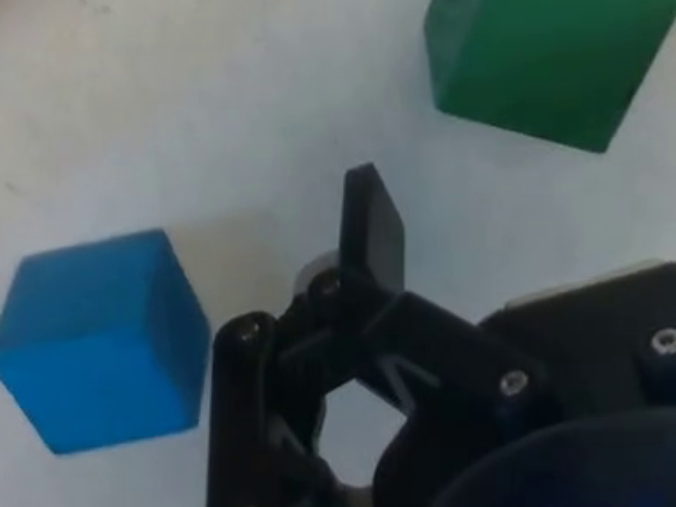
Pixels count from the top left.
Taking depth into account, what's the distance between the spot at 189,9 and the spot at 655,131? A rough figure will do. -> Roughly 6 inches.
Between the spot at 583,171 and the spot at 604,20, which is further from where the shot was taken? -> The spot at 583,171.
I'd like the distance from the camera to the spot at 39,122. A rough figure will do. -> Roughly 13 inches.
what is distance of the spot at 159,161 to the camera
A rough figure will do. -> Roughly 14 inches.
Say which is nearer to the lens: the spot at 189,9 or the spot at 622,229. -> The spot at 189,9.
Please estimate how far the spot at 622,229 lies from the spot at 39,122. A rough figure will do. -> Roughly 8 inches.
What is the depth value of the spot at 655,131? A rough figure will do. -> Roughly 14 inches.
